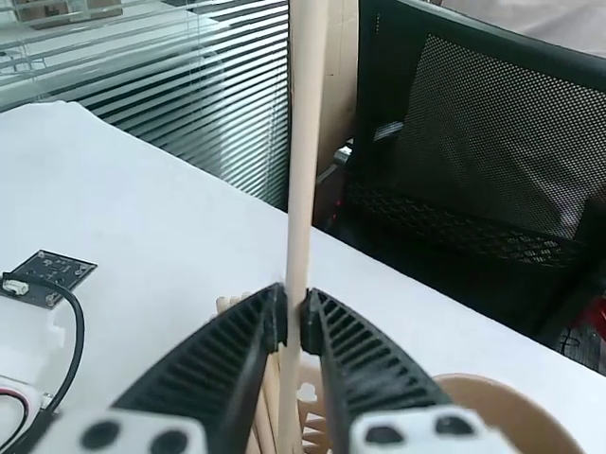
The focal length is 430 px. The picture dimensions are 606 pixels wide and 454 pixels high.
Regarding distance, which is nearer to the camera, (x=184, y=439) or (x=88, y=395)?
(x=184, y=439)

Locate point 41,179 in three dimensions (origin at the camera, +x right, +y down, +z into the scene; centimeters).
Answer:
(-29.4, -4.8, 49.6)

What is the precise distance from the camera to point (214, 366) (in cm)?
9.5

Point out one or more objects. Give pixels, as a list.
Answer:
- bundled chopsticks [273, 408]
- paper cup [511, 411]
- held chopstick [305, 142]
- black mesh chair [492, 170]

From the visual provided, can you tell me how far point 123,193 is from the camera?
1.614 ft

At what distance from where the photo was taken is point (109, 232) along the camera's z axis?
1.465 feet

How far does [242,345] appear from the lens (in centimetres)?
10.3

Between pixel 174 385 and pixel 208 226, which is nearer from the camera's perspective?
pixel 174 385

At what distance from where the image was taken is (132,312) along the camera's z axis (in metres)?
0.381

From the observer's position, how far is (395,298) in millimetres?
407

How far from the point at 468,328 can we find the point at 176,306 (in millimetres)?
264

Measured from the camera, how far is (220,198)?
0.502 metres

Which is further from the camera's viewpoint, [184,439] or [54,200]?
[54,200]

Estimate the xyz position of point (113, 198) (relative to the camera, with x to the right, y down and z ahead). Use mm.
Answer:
(-207, -25, 485)

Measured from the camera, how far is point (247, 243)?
45.4 cm

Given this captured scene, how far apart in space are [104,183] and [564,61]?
0.529 meters

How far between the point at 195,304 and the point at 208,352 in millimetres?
306

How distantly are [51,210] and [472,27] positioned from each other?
51.2cm
